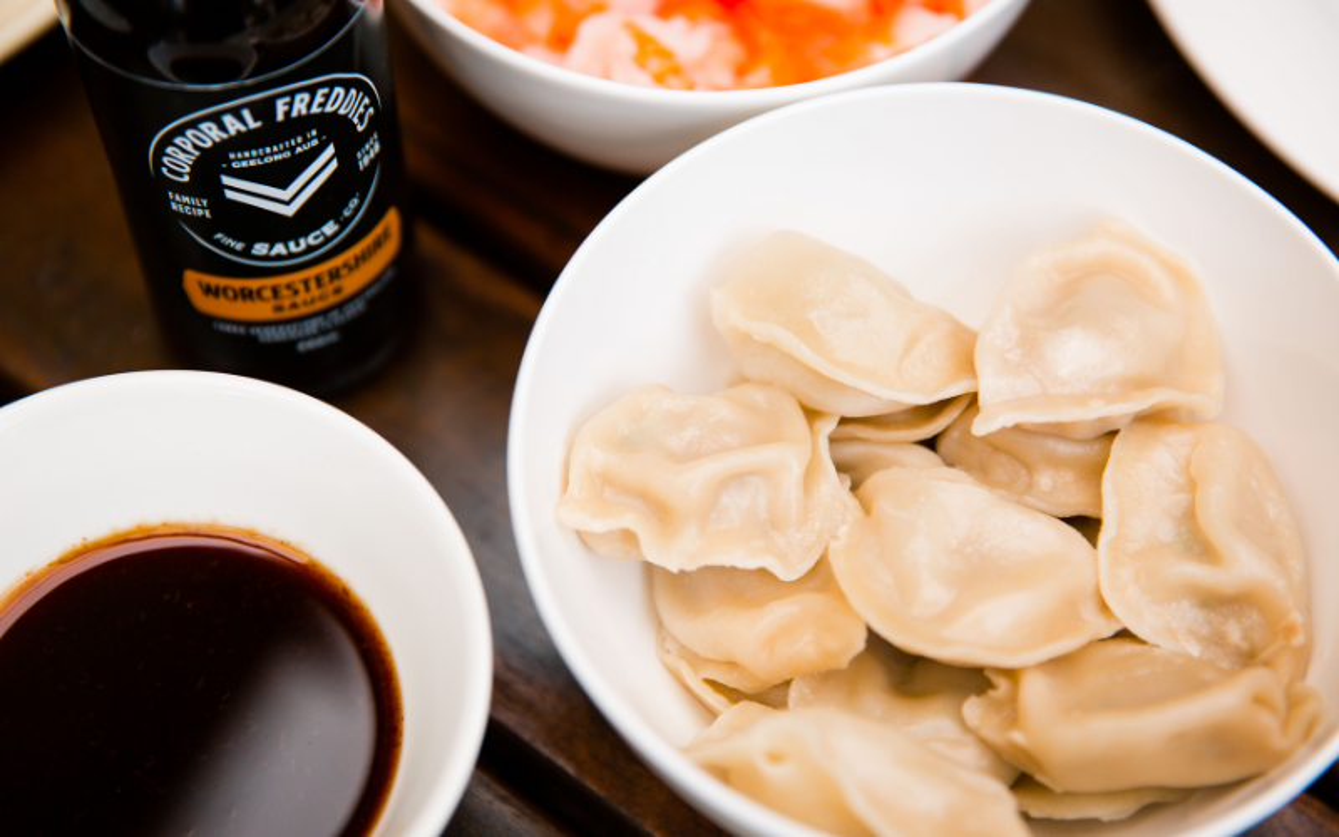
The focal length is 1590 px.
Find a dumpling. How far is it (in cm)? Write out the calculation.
Location: (1140, 720)
Opposite edges: (963, 713), (1318, 720)
Apparent size = sqrt((1318 - 963)^2 + (720 - 713)^2) = 355 px
Physical size: about 6.4 cm
Depth = focal length * physical size / apparent size = 1590 * 6.4 / 355 = 28.7 cm
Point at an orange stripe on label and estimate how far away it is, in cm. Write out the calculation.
Location: (298, 283)
Opposite edges: (196, 310), (399, 251)
Apparent size = sqrt((399 - 196)^2 + (310 - 251)^2) = 211 px
Physical size: about 4.5 cm
Depth = focal length * physical size / apparent size = 1590 * 4.5 / 211 = 33.9 cm
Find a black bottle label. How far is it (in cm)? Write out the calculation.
Location: (280, 198)
Opposite edges: (256, 322), (303, 81)
Apparent size = sqrt((303 - 256)^2 + (322 - 81)^2) = 246 px
Physical size: about 4.9 cm
Depth = focal length * physical size / apparent size = 1590 * 4.9 / 246 = 31.7 cm
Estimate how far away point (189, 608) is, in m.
0.31
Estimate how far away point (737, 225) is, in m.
0.35
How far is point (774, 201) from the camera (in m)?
0.35
